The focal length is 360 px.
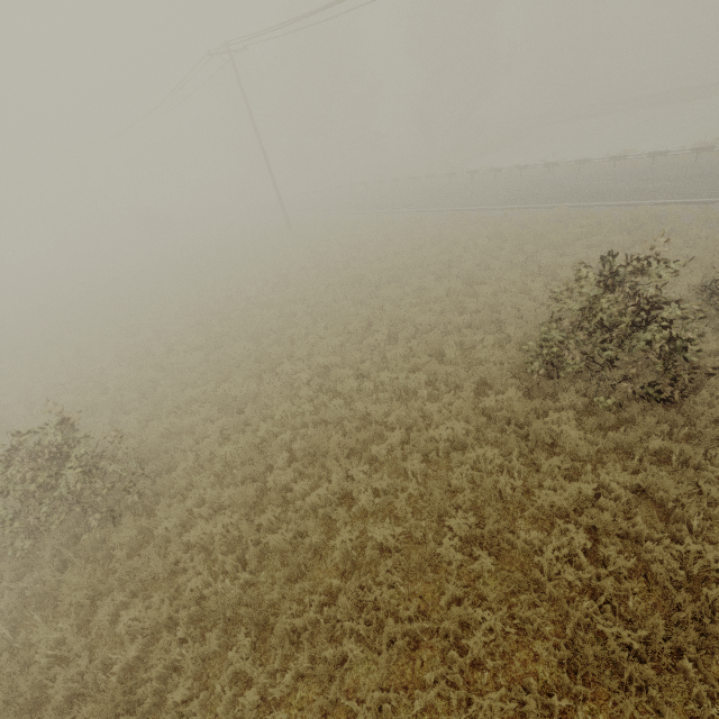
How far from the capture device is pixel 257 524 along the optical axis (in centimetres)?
808

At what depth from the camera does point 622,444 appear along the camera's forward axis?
7.43 m

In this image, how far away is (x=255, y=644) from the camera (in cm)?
615

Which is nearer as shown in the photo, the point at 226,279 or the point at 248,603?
the point at 248,603

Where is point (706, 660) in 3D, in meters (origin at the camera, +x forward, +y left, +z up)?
(4.80, -4.62, -4.01)

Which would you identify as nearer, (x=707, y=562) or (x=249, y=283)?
(x=707, y=562)

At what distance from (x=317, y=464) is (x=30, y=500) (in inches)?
252

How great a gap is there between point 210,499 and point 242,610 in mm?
3087

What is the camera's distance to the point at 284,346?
13773mm

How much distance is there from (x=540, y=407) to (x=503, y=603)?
449 cm

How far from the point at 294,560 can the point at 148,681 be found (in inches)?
107

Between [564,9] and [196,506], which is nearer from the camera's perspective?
[196,506]

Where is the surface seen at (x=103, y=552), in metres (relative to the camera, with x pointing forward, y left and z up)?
(8.12, 5.77, -4.35)

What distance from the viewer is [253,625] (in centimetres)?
618

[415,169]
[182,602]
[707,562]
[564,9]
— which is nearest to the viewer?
[707,562]

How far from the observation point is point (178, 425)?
11.5m

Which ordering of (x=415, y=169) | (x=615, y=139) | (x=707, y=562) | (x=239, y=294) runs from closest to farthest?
(x=707, y=562) < (x=239, y=294) < (x=615, y=139) < (x=415, y=169)

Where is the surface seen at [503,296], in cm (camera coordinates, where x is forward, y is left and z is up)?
(1326, -532, 234)

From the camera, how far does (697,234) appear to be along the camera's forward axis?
13.9 meters

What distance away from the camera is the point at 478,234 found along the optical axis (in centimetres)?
1961
